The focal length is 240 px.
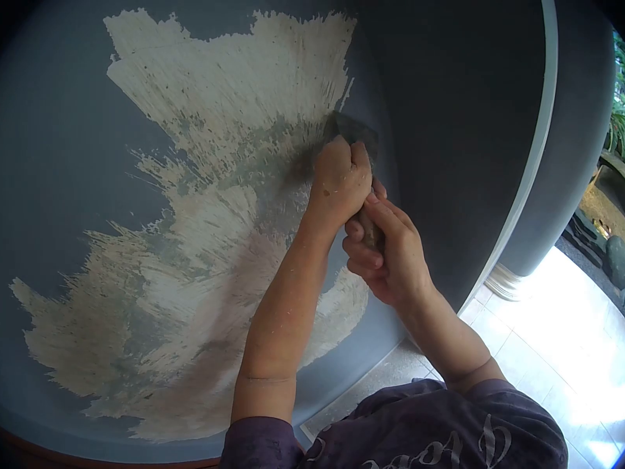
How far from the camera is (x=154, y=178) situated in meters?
0.176

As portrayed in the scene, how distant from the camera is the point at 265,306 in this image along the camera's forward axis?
0.252 m

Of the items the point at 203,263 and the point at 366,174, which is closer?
the point at 366,174

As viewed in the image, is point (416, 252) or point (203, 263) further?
point (203, 263)

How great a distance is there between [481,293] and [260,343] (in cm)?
176.3

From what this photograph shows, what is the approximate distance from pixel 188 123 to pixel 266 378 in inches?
11.05

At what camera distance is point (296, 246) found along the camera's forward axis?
23.2 centimetres

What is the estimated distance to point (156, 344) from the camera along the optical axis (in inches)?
10.31

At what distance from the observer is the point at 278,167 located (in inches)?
9.98

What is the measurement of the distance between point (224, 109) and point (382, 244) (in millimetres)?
191

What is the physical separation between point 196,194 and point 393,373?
1.628 m

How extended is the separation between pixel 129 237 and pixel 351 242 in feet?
0.721

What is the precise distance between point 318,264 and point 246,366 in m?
0.157

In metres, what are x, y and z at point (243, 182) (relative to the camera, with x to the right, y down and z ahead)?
(-0.072, -0.054, 0.238)

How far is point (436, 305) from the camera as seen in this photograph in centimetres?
20.5

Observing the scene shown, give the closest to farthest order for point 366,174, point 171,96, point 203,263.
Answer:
point 171,96, point 366,174, point 203,263

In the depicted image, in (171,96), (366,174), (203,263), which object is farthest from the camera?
(203,263)

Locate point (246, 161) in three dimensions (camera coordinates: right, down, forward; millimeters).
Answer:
(-66, -74, 228)

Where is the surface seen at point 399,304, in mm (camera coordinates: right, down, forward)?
(86, 69, 219)

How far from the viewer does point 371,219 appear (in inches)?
8.70

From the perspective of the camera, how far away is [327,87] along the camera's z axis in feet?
0.755

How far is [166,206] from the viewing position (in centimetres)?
19.8
